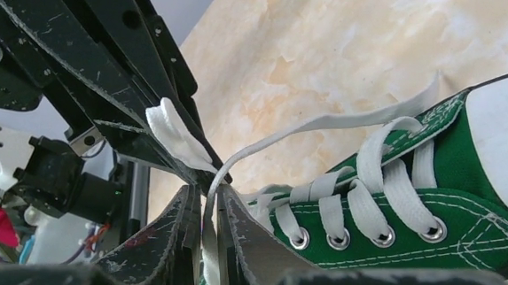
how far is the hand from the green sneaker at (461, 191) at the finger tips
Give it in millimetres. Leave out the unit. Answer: 90
